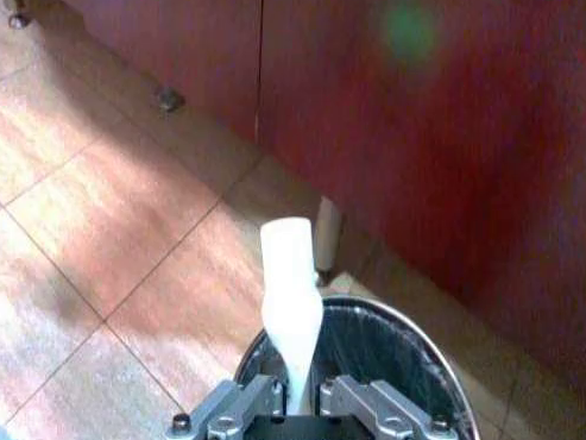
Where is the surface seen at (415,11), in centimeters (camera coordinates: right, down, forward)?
(12.2, -15.6, 40.3)

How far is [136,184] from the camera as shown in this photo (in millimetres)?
843

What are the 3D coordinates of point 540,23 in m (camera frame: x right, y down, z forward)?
(0.211, -0.126, 0.347)

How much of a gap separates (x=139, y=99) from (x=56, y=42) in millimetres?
318

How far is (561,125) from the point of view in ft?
1.216

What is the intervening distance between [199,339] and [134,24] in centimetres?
43.3

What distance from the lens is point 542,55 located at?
35.5 cm

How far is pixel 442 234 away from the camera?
49.7 cm

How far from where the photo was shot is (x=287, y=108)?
1.846 feet

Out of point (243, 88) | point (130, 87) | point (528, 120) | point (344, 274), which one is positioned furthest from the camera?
point (130, 87)

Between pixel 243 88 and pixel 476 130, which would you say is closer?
pixel 476 130

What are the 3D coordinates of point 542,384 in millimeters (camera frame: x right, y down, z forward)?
(444, 220, 699)

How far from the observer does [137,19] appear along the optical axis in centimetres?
67.7

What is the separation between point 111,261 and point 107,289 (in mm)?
50

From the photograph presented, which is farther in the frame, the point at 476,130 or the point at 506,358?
the point at 506,358

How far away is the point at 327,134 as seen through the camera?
1.772 feet

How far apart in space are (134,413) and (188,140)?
0.501 m

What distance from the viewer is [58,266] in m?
0.720

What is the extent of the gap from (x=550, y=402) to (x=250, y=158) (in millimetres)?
692

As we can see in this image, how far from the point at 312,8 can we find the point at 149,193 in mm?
517

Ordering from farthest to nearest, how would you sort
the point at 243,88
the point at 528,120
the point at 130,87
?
the point at 130,87 → the point at 243,88 → the point at 528,120

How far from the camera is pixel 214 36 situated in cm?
58.4

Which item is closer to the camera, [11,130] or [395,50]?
[395,50]
